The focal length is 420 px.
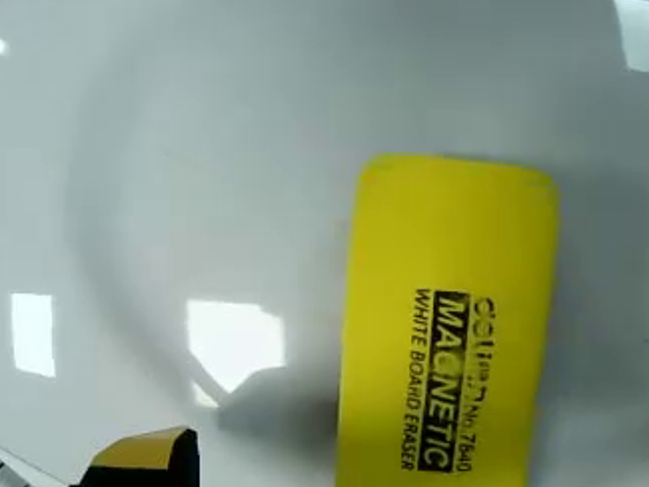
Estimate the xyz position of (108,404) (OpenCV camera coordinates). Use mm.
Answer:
(-92, 62, 147)

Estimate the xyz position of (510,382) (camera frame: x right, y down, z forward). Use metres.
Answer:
(0.043, 0.033, 0.088)

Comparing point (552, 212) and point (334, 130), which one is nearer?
point (552, 212)

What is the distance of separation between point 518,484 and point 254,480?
0.088 metres

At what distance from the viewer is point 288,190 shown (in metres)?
0.134

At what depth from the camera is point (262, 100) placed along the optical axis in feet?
0.457

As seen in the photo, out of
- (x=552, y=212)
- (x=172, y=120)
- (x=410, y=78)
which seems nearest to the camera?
(x=552, y=212)

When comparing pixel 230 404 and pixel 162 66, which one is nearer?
pixel 230 404

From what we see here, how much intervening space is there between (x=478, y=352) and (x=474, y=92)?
81 mm

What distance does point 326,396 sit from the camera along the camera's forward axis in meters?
0.125

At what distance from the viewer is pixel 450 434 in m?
0.091

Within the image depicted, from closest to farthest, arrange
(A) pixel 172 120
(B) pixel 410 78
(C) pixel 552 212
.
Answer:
1. (C) pixel 552 212
2. (B) pixel 410 78
3. (A) pixel 172 120

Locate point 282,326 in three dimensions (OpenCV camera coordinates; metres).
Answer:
(-0.014, 0.025, 0.130)

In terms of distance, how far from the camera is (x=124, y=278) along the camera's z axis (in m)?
0.148

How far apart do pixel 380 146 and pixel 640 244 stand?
0.291ft

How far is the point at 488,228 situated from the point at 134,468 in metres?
0.102

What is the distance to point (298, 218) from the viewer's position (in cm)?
13.2

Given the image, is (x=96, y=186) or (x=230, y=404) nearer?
(x=230, y=404)

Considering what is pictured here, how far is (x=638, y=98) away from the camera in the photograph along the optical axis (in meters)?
0.108

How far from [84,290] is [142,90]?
0.082m

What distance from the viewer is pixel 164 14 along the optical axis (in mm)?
158

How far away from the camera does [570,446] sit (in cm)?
10.5

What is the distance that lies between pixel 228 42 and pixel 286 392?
0.126m
